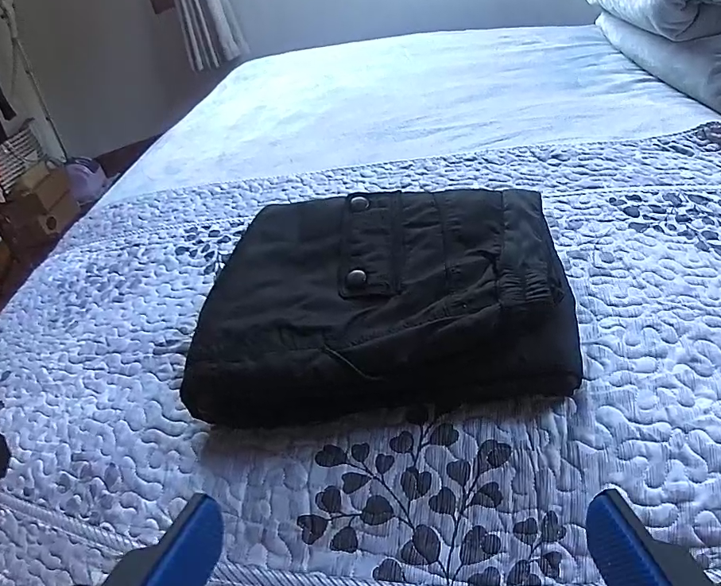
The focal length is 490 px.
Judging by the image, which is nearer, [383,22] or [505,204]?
[505,204]

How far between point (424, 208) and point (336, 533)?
0.279m

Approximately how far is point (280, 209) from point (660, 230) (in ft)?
1.396

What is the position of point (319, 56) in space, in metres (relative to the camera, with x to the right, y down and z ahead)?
(-0.136, -0.732, 1.382)

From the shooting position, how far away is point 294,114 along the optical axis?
1.063 m

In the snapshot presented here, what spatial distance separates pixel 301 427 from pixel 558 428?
206 mm

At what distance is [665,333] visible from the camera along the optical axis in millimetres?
365

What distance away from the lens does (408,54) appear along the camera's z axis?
4.108 feet

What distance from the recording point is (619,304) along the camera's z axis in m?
0.409

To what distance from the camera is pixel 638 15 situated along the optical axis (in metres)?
0.796

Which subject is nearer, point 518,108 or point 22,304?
point 22,304

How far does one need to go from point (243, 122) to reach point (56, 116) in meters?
1.999

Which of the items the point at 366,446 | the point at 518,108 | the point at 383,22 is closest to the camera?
the point at 366,446

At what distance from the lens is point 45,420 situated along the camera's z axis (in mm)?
465

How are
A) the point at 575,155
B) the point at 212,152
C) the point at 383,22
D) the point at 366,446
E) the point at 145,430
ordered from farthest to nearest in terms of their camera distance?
the point at 383,22
the point at 212,152
the point at 575,155
the point at 145,430
the point at 366,446

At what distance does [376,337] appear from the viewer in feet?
1.147

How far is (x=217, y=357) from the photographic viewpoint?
0.361m

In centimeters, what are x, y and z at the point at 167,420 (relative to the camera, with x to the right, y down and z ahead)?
(-18.5, 11.5, 42.6)

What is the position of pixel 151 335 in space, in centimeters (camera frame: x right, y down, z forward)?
(-24.6, 4.3, 53.6)

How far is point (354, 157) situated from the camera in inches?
32.43

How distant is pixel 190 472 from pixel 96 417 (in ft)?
0.517

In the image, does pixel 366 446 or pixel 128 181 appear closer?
pixel 366 446

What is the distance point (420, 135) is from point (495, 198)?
459 millimetres
